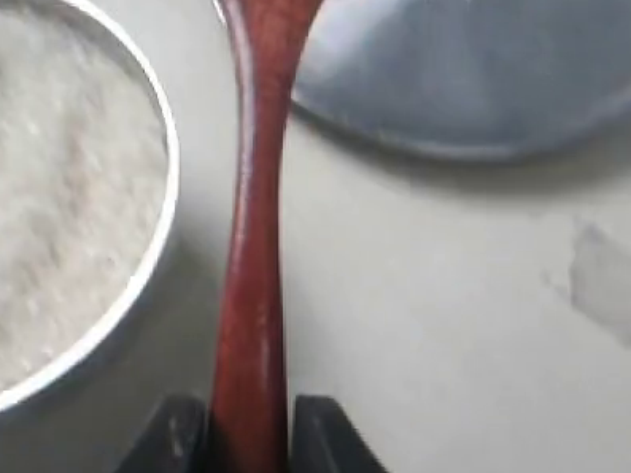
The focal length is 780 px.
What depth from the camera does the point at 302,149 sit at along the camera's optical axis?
0.291m

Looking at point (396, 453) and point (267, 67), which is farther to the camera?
point (396, 453)

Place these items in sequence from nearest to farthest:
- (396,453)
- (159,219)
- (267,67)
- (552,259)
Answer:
(267,67) → (159,219) → (396,453) → (552,259)

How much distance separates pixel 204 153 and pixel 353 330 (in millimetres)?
86

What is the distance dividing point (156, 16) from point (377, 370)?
0.167 m

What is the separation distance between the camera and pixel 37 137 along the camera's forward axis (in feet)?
0.722

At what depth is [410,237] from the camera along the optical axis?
0.911 ft

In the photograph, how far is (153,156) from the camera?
0.217 meters

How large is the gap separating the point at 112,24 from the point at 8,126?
0.042 m

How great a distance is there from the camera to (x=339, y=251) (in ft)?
0.897

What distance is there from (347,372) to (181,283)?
2.48 inches

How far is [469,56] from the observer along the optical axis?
30.9cm

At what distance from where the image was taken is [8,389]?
0.192 meters

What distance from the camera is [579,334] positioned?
26.6cm

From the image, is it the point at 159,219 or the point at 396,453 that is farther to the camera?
the point at 396,453

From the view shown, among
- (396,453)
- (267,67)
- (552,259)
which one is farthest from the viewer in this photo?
(552,259)

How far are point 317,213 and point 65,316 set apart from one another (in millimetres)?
106

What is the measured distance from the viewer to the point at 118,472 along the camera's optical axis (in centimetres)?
9.0

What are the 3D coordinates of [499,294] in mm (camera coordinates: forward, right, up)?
(270, 62, -20)

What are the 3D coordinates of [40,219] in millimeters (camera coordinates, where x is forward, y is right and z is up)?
(212, -76, 5)

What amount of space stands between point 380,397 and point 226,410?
153 millimetres

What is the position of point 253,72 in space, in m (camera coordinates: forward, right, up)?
(0.133, -0.011, 0.028)
